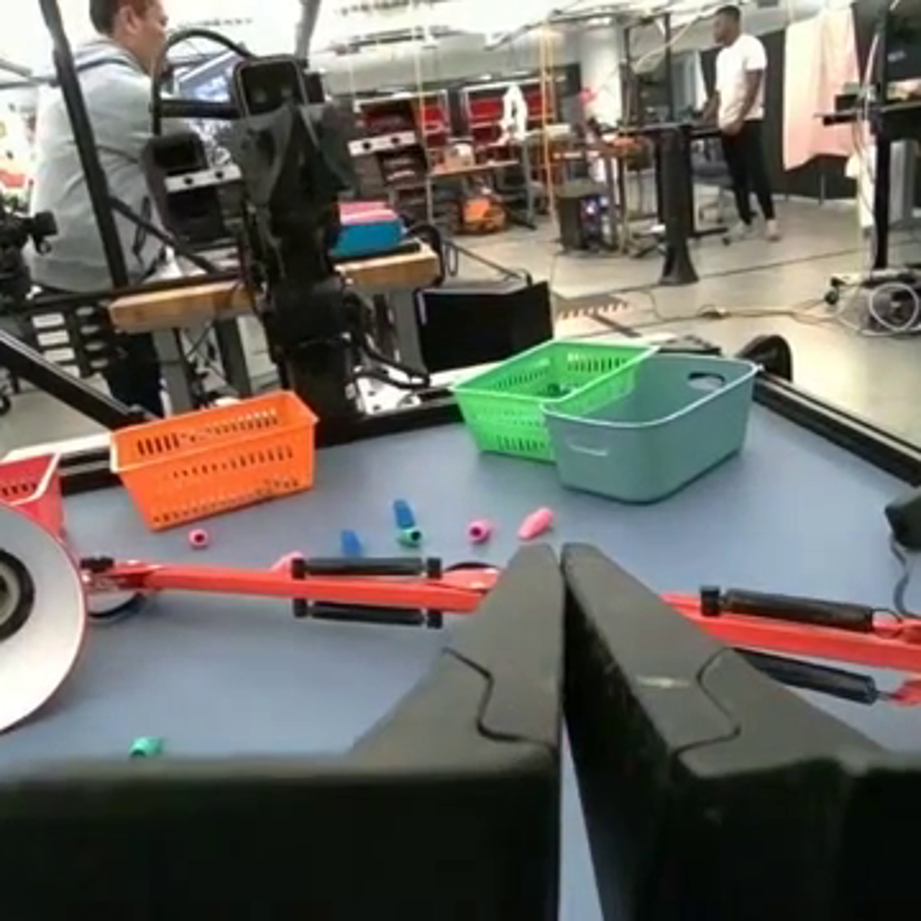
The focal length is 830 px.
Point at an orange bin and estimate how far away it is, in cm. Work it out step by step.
Pixel: (213, 459)
Endpoints: (123, 484), (315, 432)
Size in pixels = sqrt((315 - 123)^2 + (484 - 432)^2) = 199 px
True size ≈ 14.2 cm
Depth = focal length * true size / size in pixels = 830 * 14.2 / 199 = 59.2 cm
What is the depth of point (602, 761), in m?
0.081
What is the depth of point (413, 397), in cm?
78.3
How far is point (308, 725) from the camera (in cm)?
37.7
